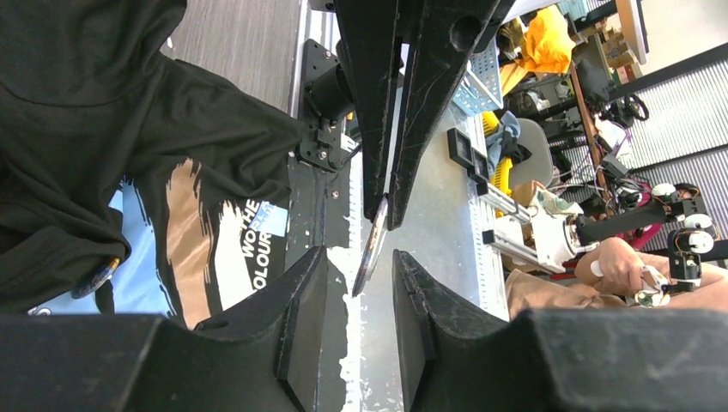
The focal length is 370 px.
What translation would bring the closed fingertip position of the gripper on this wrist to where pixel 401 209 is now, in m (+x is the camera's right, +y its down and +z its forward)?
(0.018, -0.018, -0.005)

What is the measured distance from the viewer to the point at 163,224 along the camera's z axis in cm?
31.7

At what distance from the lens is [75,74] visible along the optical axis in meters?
0.302

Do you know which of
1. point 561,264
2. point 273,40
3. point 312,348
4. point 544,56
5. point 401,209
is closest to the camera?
point 312,348

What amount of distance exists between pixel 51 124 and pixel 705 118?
14.714 feet

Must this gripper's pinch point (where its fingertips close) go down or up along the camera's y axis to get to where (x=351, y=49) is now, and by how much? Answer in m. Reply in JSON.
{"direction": "up", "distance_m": 0.065}

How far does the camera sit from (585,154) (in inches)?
124.96

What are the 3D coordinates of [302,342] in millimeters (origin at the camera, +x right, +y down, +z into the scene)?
(-14, 31, 85)

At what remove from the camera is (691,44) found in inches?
135.09

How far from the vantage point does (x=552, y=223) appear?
3.198 feet

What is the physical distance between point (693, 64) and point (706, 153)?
2.790 ft

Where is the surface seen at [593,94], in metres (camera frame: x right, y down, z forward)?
(1.670, -0.817, 2.674)

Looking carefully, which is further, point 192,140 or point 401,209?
point 192,140

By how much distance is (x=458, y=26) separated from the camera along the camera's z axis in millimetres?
103

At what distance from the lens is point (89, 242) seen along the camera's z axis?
0.241 meters

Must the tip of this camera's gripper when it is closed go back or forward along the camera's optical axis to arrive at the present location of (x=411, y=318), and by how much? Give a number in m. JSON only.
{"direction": "back", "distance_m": 0.068}

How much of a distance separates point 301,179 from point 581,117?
2805mm

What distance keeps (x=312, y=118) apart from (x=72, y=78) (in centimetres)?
26.3

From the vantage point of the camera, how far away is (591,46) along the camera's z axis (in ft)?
11.157

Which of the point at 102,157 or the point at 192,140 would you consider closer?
the point at 102,157

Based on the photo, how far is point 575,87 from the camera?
105.72 inches

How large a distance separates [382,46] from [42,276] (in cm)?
25.3

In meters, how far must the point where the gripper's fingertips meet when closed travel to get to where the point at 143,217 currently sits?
0.235

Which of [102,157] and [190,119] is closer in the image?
[102,157]

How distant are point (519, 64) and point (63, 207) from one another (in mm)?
1929

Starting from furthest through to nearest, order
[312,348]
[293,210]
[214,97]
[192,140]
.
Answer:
[293,210]
[214,97]
[192,140]
[312,348]

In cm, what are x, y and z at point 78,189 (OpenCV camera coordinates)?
(-20.9, -1.3, 26.9)
